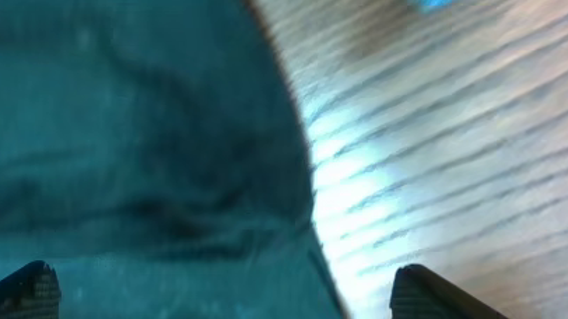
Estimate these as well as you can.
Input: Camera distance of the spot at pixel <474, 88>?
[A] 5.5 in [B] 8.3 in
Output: A
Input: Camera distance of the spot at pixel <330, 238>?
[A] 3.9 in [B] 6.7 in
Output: B
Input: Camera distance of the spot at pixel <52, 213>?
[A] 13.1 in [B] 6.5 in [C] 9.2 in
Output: B
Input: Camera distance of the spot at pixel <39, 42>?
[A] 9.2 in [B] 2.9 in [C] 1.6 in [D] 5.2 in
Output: D
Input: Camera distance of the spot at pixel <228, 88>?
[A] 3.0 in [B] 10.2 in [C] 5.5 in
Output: C
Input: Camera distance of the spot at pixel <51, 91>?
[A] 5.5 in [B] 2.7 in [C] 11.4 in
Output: A
